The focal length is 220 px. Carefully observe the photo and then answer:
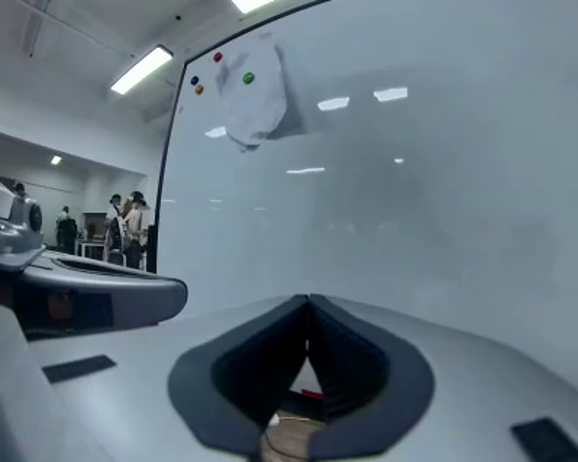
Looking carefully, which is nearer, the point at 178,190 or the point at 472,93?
the point at 472,93

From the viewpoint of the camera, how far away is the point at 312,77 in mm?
384

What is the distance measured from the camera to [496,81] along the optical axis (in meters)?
0.221

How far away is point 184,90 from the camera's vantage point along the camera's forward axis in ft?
1.963

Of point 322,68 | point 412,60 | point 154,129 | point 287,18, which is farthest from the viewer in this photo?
point 154,129

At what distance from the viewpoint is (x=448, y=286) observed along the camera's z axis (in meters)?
0.278

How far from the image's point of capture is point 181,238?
54.6 centimetres

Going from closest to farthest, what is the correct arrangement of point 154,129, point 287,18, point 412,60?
point 412,60, point 287,18, point 154,129

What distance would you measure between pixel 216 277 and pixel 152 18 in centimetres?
348.5

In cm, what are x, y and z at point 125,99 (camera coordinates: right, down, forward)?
(-334.6, -245.1, 333.0)

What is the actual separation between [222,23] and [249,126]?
113.03 inches

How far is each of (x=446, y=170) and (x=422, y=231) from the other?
0.103 meters

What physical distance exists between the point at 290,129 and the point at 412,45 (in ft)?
0.985

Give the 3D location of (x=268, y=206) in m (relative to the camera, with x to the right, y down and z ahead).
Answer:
(-0.040, -0.047, 0.423)

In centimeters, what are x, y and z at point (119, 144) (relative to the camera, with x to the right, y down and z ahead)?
(-342.8, -157.9, 357.7)

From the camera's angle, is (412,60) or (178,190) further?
(178,190)

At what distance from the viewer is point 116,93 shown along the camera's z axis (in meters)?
3.182

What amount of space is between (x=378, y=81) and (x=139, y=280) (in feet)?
1.448

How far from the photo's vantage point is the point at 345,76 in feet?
1.152

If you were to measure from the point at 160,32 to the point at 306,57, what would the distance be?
3.371m

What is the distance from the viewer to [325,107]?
371mm

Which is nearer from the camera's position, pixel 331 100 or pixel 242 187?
pixel 331 100

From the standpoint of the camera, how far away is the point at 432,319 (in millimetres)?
288
